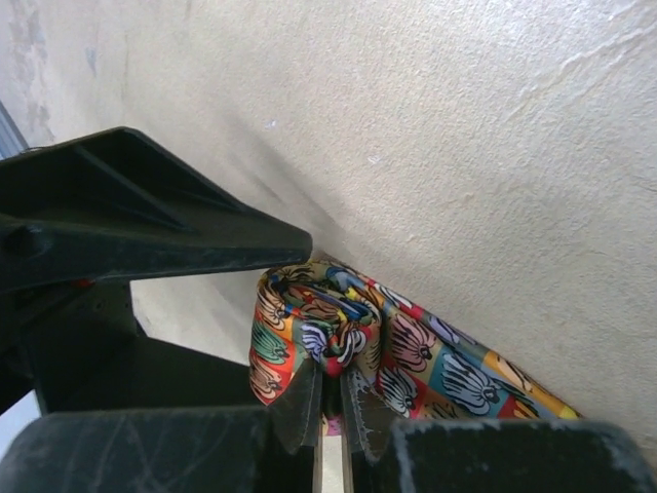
> i need the depth for the spot at [325, 287]
Report lengths in inches.
6.1 in
> Can you tell me whether the spot at [318, 411] or the spot at [291, 169] is closer to the camera?
the spot at [318, 411]
> how far is the spot at [318, 411] from the spot at [572, 280] in real life
Report lengths in inches.
2.7 in
